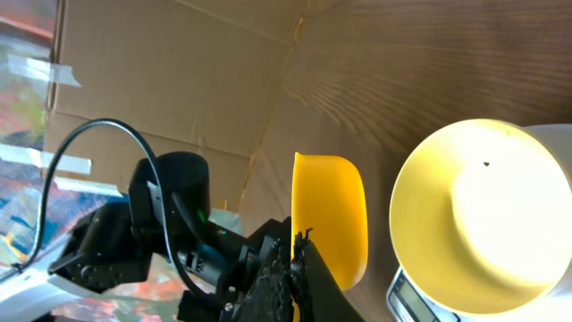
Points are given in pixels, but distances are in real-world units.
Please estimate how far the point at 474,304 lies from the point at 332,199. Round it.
About 5 inches.

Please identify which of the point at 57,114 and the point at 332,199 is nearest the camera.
The point at 332,199.

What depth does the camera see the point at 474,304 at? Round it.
About 7 inches.

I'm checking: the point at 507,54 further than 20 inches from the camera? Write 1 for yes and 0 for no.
0

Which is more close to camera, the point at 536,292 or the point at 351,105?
The point at 536,292.

